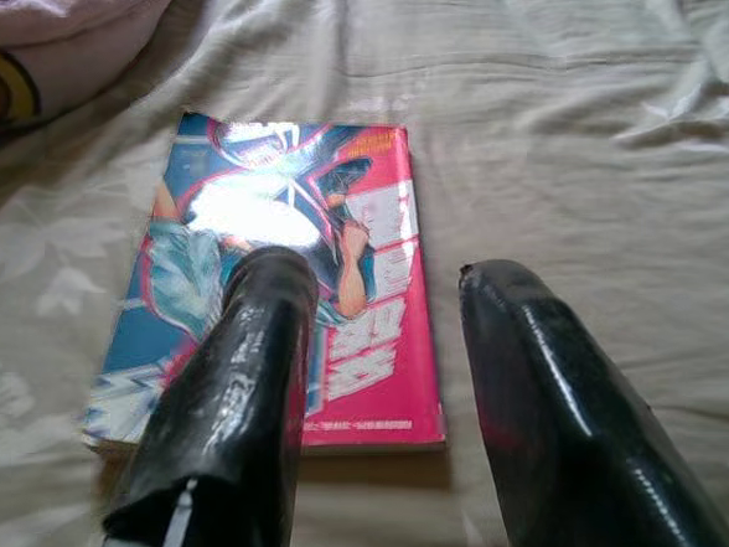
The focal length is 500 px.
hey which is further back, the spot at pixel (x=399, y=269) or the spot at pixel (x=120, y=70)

spot at pixel (x=120, y=70)

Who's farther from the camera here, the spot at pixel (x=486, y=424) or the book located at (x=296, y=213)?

book located at (x=296, y=213)

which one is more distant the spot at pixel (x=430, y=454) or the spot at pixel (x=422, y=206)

spot at pixel (x=422, y=206)

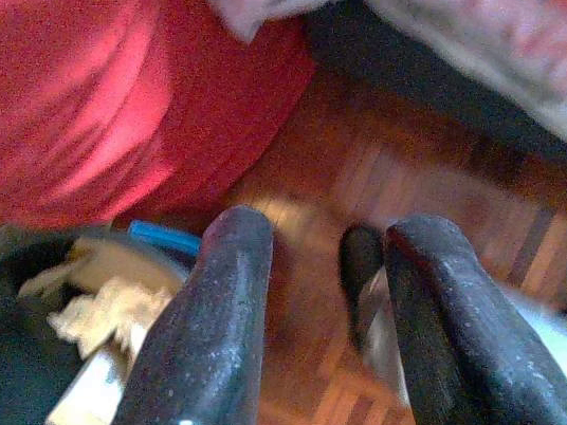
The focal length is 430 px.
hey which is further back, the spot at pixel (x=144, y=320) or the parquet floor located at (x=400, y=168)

parquet floor located at (x=400, y=168)

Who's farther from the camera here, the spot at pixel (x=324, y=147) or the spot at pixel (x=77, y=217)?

spot at pixel (x=324, y=147)

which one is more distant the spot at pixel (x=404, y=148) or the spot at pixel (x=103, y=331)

spot at pixel (x=404, y=148)

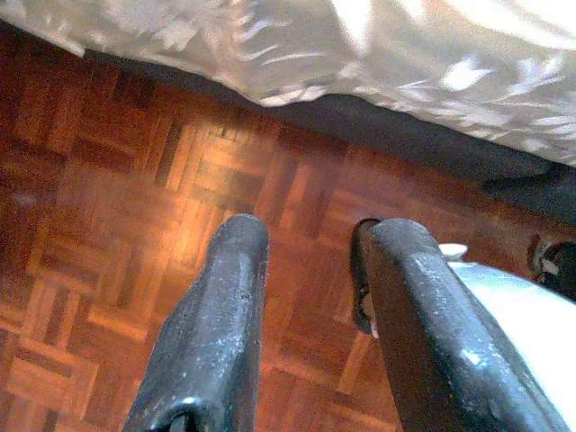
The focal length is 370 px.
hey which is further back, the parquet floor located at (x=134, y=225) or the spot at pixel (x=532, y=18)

parquet floor located at (x=134, y=225)

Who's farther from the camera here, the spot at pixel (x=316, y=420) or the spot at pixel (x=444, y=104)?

spot at pixel (x=316, y=420)

